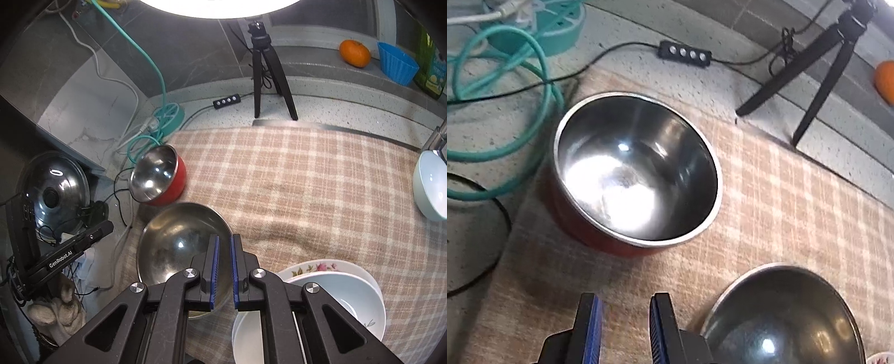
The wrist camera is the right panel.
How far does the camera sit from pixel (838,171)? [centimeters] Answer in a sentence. The camera sees pixel (838,171) at a depth of 48cm.
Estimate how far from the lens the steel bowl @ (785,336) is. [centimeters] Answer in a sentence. The depth of the steel bowl @ (785,336) is 22cm.
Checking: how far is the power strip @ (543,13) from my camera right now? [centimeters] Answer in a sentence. The estimated depth of the power strip @ (543,13) from the camera is 34cm.
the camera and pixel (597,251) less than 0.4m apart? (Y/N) Y
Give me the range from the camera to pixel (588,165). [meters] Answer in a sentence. Seen from the camera, pixel (588,165) lies at a depth of 0.23m.
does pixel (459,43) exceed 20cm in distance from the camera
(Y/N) Y
